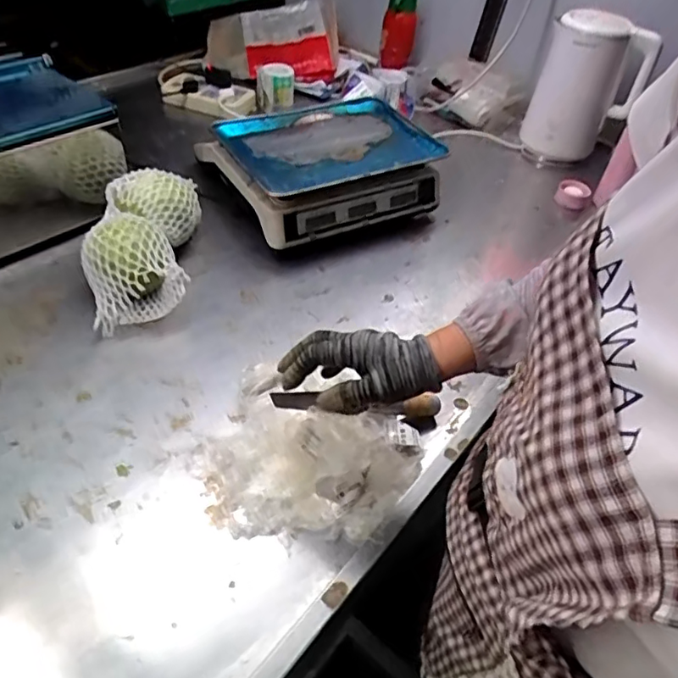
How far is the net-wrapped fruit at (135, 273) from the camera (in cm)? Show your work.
Edge pixels: (112, 211), (112, 335)
Real size ≈ 16.2 cm
Size in the image = 335 - 211 = 124 px
Focal length ≈ 560 px
Depth = focal length * real size / size in the image = 560 * 16.2 / 124 = 73.2 cm
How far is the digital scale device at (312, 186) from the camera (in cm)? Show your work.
Edge pixels: (232, 186), (447, 148)
Real size ≈ 36.5 cm
Size in the image = sqrt((447 - 232)^2 + (186 - 148)^2) = 218 px
Depth = focal length * real size / size in the image = 560 * 36.5 / 218 = 93.8 cm
